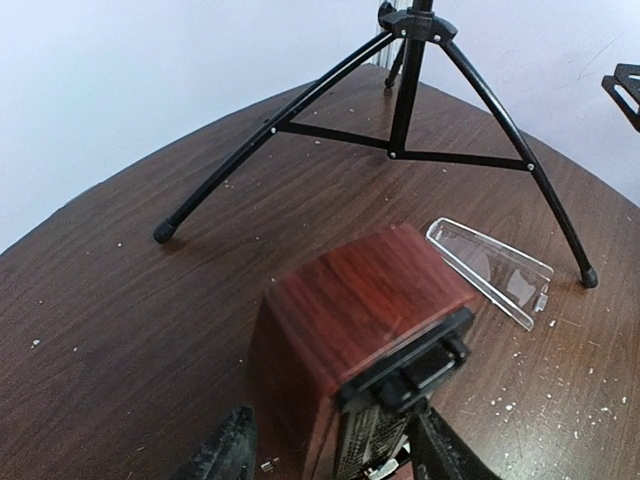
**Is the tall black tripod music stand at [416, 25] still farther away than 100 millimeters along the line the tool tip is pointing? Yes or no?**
yes

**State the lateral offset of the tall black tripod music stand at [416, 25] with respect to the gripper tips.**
72 millimeters to the right to line up with the tall black tripod music stand at [416, 25].

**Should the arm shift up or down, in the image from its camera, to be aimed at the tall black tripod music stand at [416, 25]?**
I'd say up.

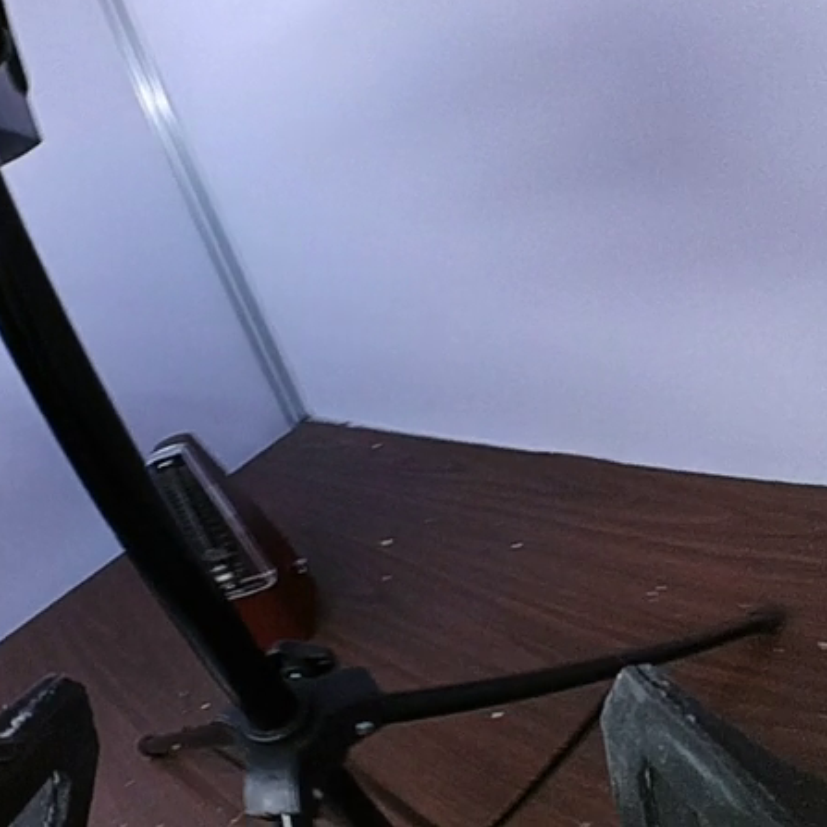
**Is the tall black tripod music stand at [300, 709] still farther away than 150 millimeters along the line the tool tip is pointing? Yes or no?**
no

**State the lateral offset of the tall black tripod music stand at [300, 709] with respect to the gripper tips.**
15 millimeters to the left to line up with the tall black tripod music stand at [300, 709].

